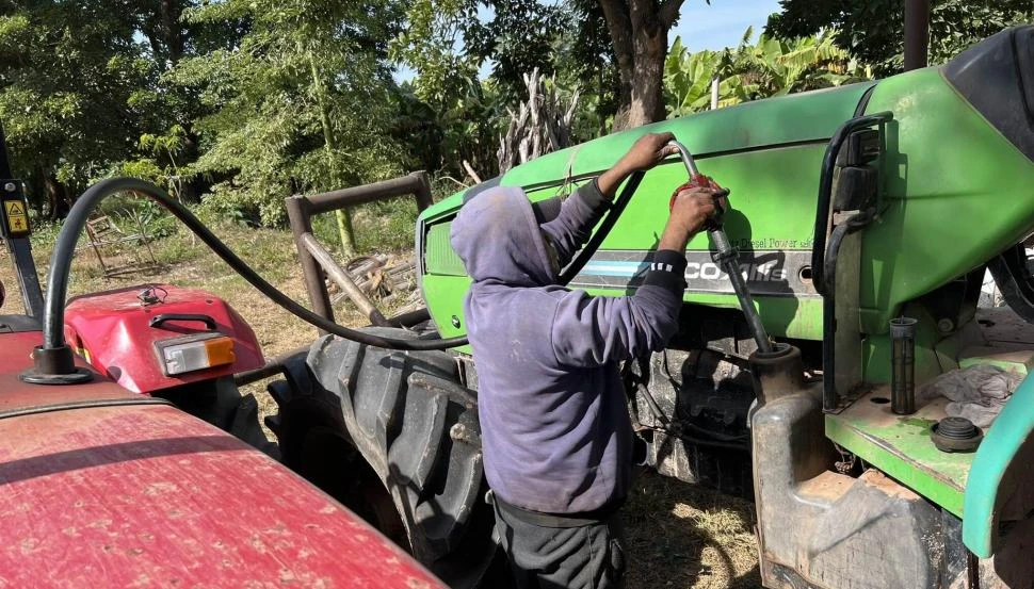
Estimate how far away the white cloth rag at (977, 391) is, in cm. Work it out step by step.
Edge pixels: (919, 387), (997, 414)
Real size ≈ 18.1 cm
Size in pixels = √((997 - 919)² + (414 - 387)²) = 83 px
Focal length ≈ 780 px
Depth = focal length · real size / size in pixels = 780 · 18.1 / 83 = 170.1 cm
